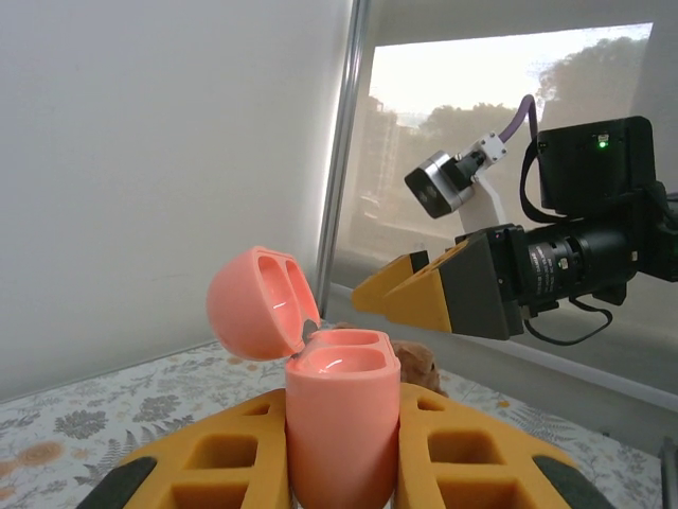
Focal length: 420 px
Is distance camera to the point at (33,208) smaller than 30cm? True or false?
false
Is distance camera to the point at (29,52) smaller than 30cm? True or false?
false
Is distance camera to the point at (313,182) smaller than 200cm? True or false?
true
